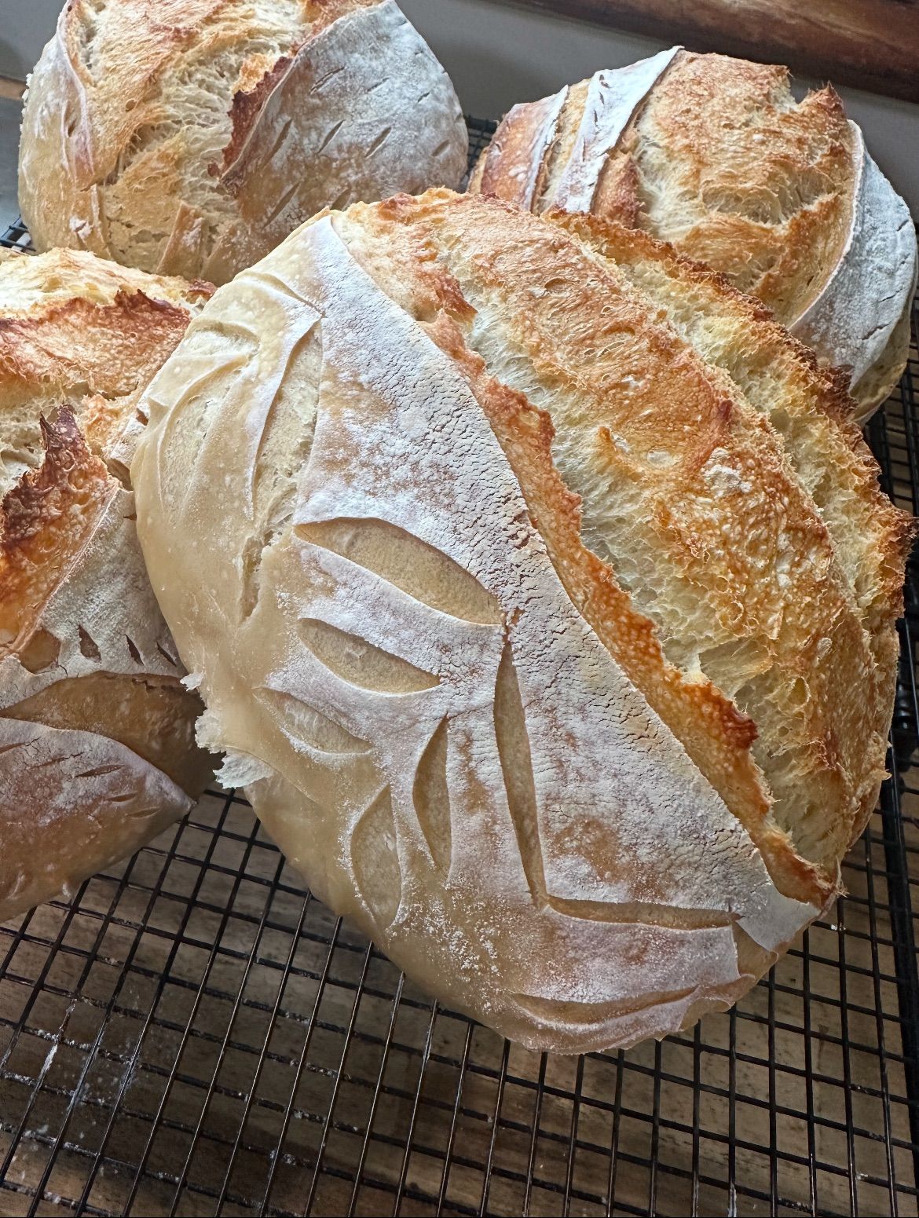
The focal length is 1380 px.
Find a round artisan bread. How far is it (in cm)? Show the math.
Location: (529, 605)
Edge pixels: (316, 222), (742, 989)
Span in the image = sqrt((742 - 316)**2 + (989 - 222)**2) = 877 px
Real span ~ 20.5 cm
Distance = focal length * real span / span in the image = 1380 * 20.5 / 877 = 32.3 cm
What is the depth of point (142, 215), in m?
0.421
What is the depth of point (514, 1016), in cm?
32.2
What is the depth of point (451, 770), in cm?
31.0
